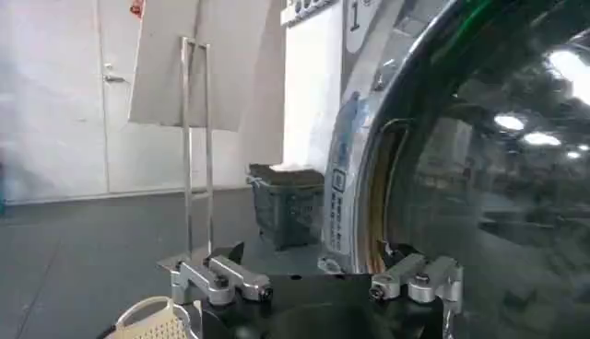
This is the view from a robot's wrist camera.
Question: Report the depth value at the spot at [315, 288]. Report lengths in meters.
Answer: 0.145 m

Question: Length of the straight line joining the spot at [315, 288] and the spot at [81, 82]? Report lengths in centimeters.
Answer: 340.0 cm

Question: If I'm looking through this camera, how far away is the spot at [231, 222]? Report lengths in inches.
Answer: 84.0 in

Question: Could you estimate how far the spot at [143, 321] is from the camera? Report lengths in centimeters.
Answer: 65.0 cm

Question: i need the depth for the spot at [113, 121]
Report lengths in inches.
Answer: 115.0 in

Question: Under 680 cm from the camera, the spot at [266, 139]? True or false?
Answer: true

